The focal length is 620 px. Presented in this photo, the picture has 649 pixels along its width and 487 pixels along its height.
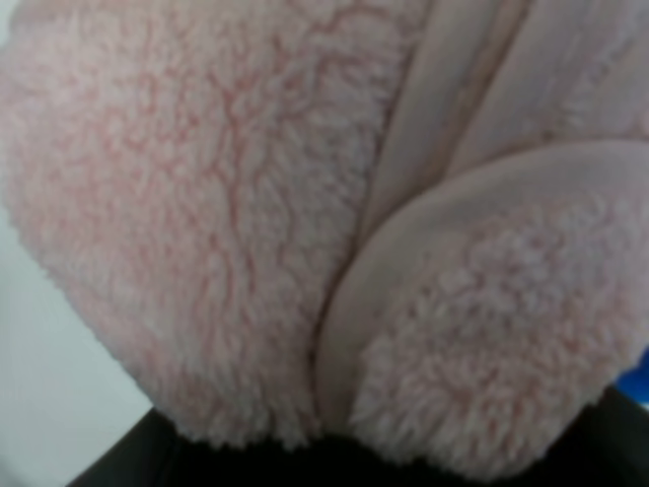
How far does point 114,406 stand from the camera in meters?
0.407

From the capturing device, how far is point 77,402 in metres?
0.417

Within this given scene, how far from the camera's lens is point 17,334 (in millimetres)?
441

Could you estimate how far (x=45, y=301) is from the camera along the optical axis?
1.432 ft

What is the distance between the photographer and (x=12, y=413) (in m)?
0.433

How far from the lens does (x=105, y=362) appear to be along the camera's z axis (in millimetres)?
414

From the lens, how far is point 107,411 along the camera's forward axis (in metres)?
0.409
